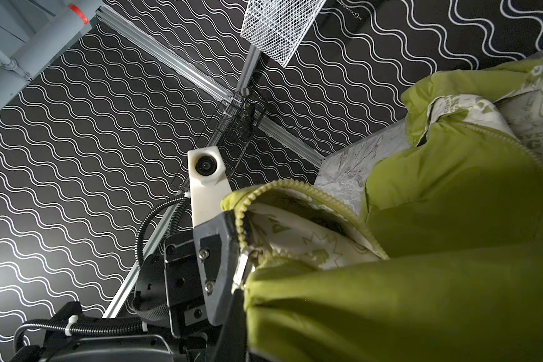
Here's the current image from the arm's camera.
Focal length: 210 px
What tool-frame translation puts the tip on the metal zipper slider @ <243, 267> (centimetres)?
left 0.1 centimeters; up 0.1 centimeters; forward 1.6 centimeters
